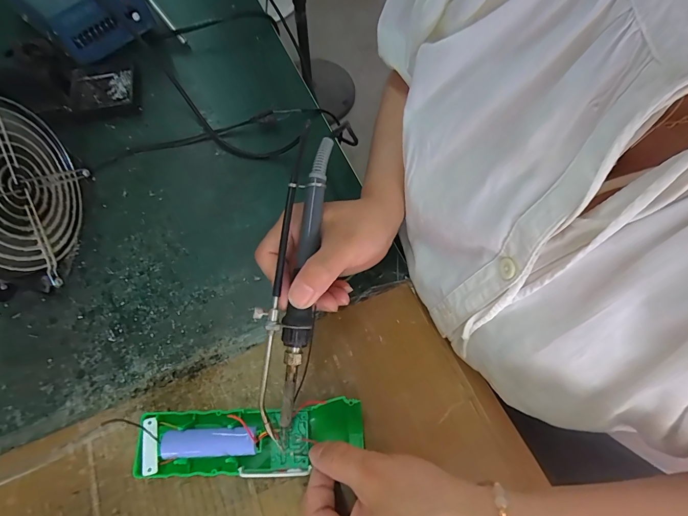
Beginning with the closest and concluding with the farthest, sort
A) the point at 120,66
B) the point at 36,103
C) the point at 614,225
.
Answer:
the point at 614,225 → the point at 36,103 → the point at 120,66

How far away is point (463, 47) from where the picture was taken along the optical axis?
20.3 centimetres

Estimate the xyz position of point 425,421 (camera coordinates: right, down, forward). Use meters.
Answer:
(0.063, 0.127, 0.276)

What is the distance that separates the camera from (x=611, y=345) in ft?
0.60

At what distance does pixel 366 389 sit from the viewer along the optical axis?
28.6 cm

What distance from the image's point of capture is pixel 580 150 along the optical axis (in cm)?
17.5

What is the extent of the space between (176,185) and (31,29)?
22.0 centimetres

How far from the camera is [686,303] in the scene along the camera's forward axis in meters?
0.15

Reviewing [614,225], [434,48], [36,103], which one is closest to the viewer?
[614,225]

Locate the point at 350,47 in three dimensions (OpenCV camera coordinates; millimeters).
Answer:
(23, -750, 1266)

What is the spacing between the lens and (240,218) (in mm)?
353

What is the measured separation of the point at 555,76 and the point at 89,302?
380mm

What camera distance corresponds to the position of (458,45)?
8.00 inches

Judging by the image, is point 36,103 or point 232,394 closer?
point 232,394

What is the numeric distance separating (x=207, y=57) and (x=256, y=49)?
0.209 ft

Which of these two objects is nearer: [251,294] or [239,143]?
[251,294]

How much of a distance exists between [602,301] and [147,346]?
0.32 metres

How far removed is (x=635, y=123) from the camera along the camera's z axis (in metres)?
0.15

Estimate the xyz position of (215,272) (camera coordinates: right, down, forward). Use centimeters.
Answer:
(-12.0, 1.4, 33.1)

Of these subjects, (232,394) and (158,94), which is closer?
(232,394)

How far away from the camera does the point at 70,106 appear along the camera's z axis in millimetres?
354

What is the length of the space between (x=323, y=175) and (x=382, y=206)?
2.05 inches

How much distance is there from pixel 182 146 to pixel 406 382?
1.067ft
